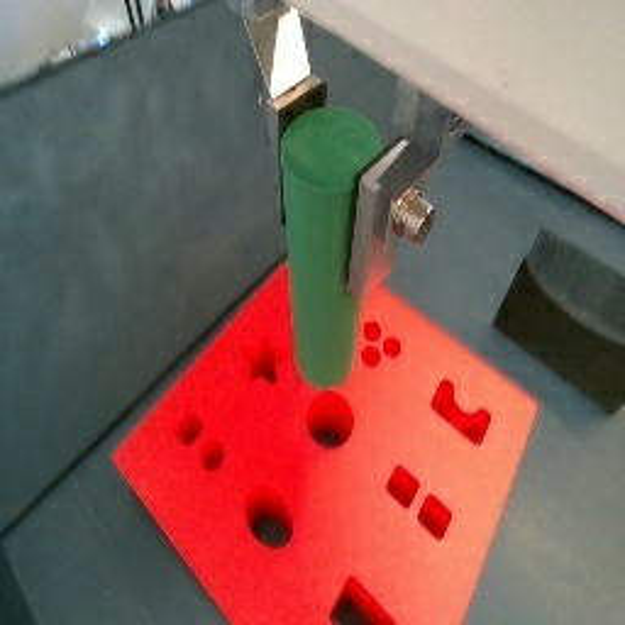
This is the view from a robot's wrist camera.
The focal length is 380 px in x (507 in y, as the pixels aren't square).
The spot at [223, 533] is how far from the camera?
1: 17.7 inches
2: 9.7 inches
2
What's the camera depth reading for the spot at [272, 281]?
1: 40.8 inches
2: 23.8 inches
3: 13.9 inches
3
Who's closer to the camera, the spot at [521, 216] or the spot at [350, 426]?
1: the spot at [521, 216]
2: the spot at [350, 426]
2
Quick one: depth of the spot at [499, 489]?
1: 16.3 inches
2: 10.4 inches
2
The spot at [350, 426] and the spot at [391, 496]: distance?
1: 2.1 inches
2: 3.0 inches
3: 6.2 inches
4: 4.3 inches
1
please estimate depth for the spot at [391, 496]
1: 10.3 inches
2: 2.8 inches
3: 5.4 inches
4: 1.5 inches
1
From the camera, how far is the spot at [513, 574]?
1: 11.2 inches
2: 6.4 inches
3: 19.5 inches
1
